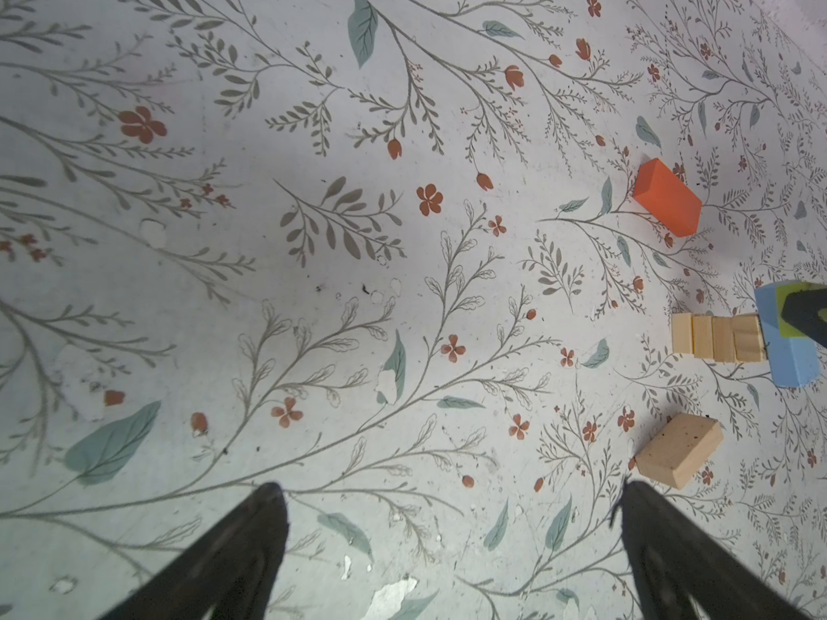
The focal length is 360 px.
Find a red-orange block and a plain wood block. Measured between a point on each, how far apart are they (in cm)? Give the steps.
Red-orange block: at (662, 191), depth: about 27.2 cm
Plain wood block: at (676, 453), depth: about 24.3 cm
Difference across the image: about 17.6 cm
Depth difference = 27.2 - 24.3 = 2.9 cm
Total distance = sqrt(difference across the image^2 + depth difference^2) = sqrt(17.6^2 + 2.9^2) = 17.8 cm
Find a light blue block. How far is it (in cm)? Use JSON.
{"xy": [792, 354], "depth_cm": 21.8}
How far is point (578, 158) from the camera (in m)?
0.26
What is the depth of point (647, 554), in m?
0.09
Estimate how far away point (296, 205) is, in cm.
17.2
